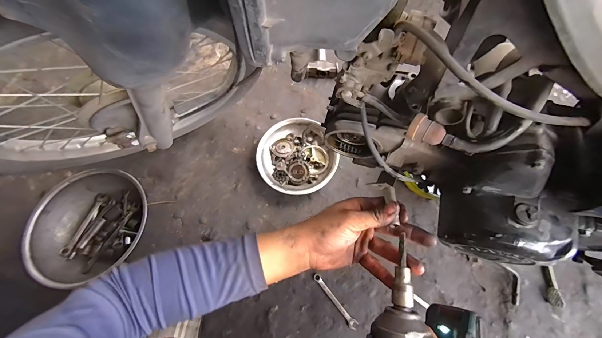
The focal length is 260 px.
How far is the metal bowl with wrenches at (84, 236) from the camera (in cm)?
61.2
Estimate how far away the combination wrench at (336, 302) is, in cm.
58.5
